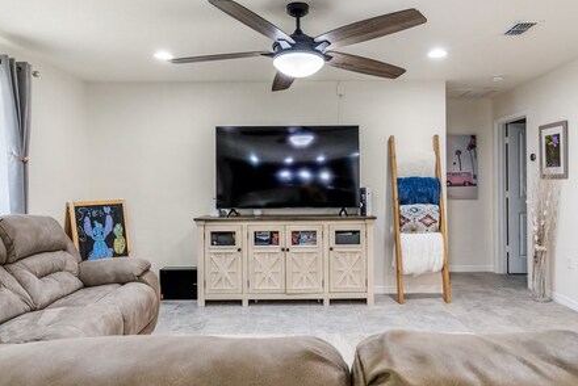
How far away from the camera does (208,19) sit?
2.73 m

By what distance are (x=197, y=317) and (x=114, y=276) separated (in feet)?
3.36

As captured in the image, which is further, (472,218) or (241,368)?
(472,218)

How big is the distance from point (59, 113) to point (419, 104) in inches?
155

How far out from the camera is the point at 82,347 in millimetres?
652

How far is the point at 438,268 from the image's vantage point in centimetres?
414

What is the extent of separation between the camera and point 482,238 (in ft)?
17.5

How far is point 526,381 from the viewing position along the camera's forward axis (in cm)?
56

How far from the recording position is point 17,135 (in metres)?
3.33

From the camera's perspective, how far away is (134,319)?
8.49 feet

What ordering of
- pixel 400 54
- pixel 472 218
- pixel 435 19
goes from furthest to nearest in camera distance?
pixel 472 218, pixel 400 54, pixel 435 19

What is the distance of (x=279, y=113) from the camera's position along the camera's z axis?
4.51 m

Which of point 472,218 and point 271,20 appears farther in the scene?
point 472,218

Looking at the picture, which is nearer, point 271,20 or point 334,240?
point 271,20

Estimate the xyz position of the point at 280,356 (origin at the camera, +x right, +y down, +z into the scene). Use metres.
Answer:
(-0.01, 0.26, 0.62)

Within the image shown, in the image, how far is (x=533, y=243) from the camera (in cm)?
414

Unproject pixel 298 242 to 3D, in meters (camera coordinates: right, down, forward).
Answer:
(0.11, 0.52, 4.07)

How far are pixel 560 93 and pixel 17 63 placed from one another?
16.9 ft

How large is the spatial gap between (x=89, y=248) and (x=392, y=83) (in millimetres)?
3846

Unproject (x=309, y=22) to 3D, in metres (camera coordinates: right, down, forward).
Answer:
(0.15, -1.24, 2.77)

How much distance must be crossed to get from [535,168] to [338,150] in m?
2.31

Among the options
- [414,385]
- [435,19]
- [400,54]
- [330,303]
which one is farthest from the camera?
[330,303]

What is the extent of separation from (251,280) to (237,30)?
243cm
